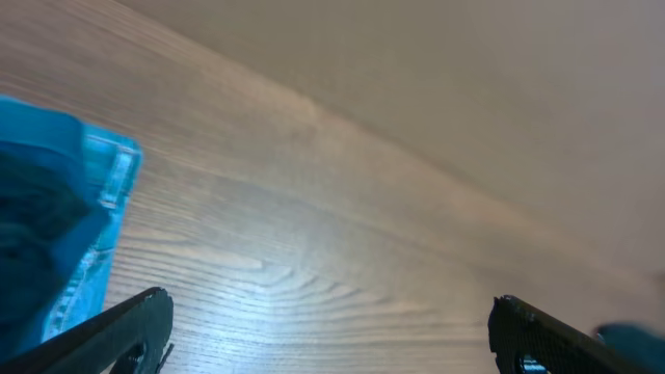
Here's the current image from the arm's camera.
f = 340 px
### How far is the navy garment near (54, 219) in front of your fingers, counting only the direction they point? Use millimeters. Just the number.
121

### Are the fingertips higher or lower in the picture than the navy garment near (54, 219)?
lower

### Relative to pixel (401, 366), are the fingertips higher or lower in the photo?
higher

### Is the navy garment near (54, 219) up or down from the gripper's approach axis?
down

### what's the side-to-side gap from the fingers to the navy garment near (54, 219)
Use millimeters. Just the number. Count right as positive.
-187

